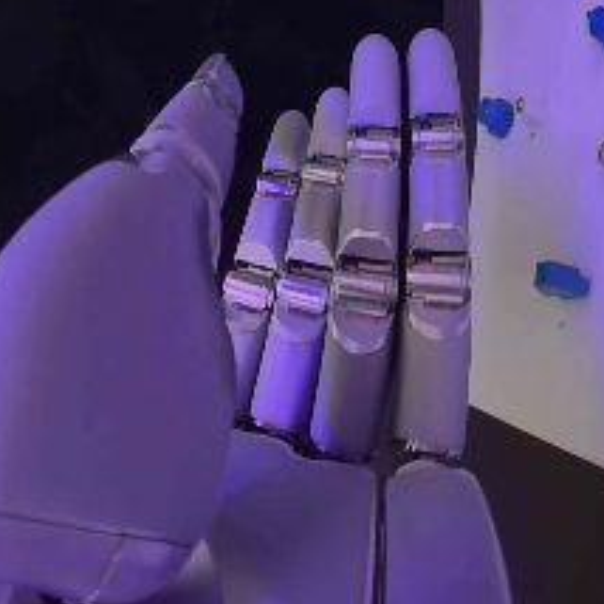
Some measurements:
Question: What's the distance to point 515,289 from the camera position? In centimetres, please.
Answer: 23.4 cm

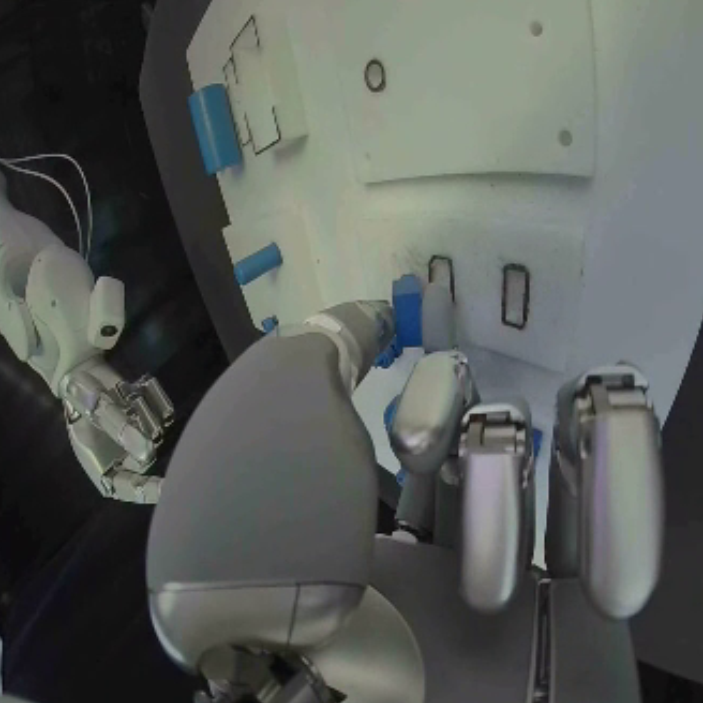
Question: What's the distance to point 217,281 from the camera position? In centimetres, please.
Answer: 46.4 cm

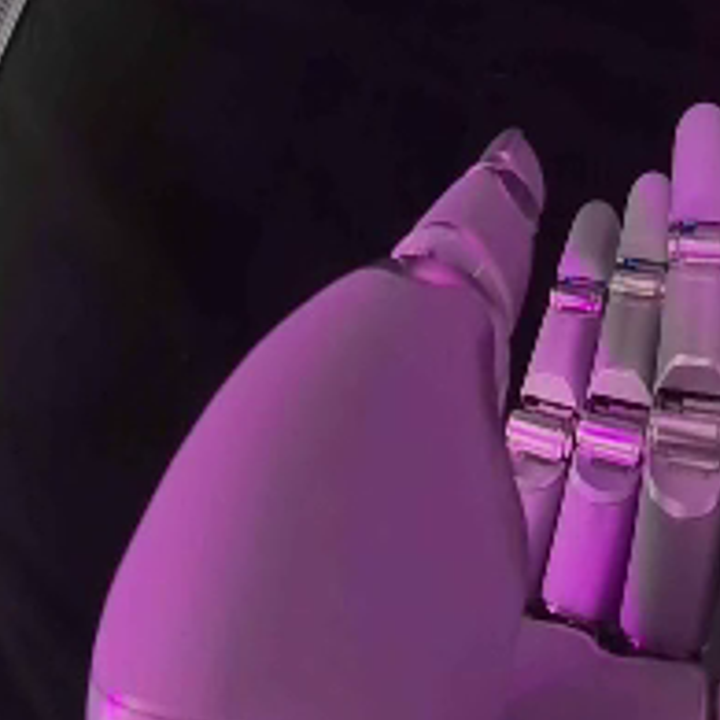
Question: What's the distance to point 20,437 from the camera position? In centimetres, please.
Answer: 85.6 cm

